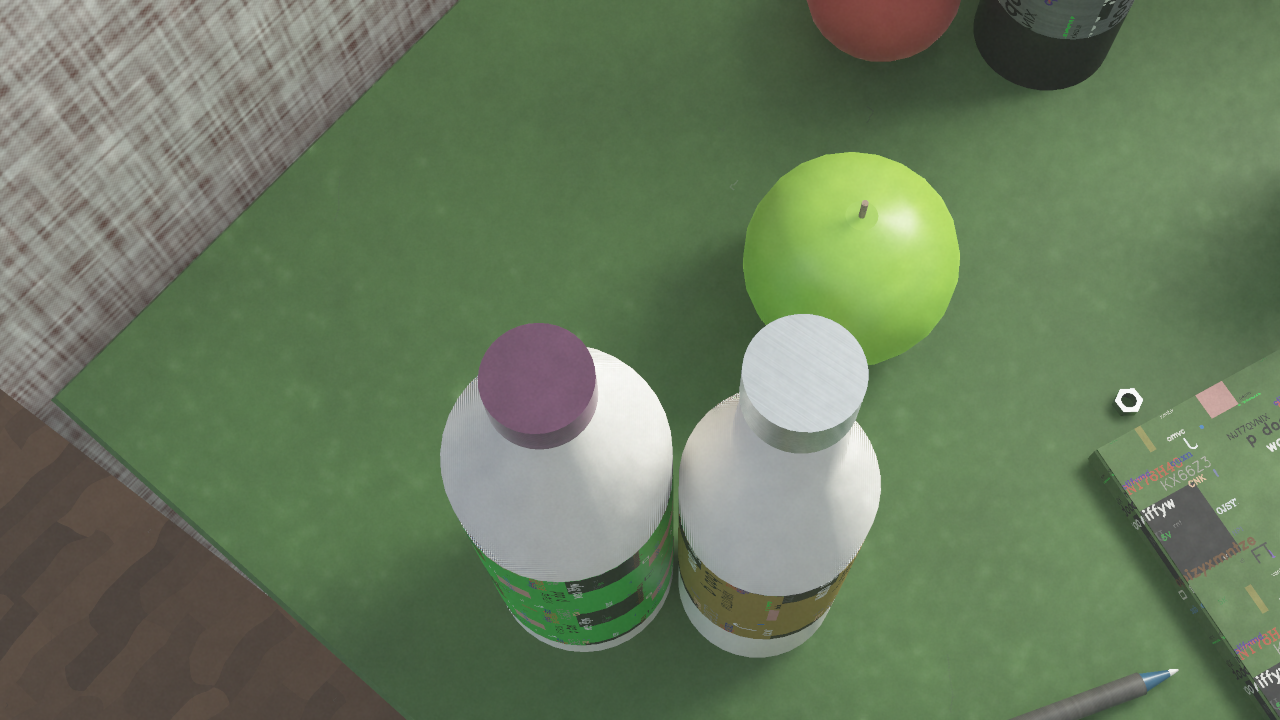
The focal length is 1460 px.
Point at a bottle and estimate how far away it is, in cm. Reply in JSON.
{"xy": [564, 487], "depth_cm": 39.6}
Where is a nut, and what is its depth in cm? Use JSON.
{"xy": [1130, 395], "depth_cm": 58.2}
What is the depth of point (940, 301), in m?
0.546
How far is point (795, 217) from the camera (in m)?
0.538
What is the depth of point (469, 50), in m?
0.650
